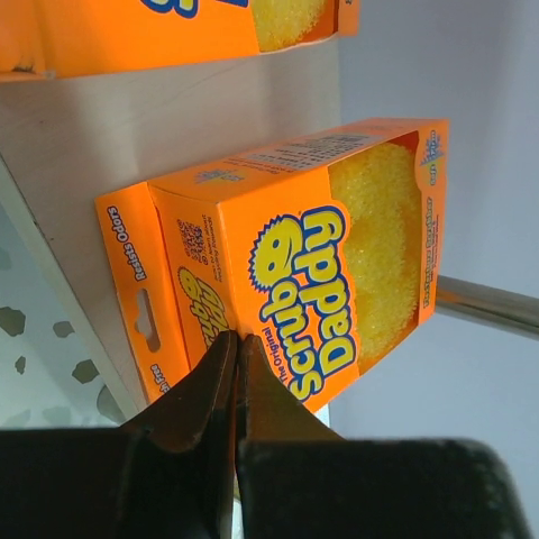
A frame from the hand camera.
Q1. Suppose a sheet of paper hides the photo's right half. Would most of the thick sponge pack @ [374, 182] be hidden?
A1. yes

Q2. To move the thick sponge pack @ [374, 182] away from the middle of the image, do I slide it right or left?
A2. right

